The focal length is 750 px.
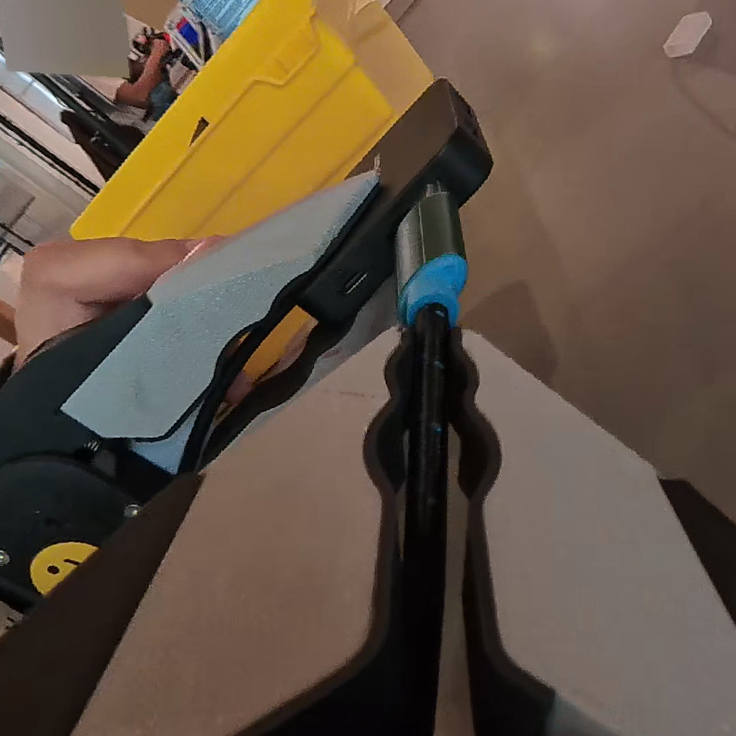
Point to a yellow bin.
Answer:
(257, 132)

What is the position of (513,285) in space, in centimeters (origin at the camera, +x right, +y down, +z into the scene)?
(5.5, -3.0, 27.5)

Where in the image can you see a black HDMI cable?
(421, 479)

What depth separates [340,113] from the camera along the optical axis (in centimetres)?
32.0

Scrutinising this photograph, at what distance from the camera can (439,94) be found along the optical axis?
0.195 m

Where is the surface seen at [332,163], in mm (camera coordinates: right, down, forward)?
(-13, -88, 333)

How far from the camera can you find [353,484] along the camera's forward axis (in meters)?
0.094

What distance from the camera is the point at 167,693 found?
6.9cm

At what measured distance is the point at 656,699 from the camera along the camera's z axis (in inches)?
2.55

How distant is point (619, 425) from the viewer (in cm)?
19.6

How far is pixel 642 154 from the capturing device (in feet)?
0.852

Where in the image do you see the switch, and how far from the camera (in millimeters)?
(436, 141), 179 millimeters

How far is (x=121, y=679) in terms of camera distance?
0.232 ft
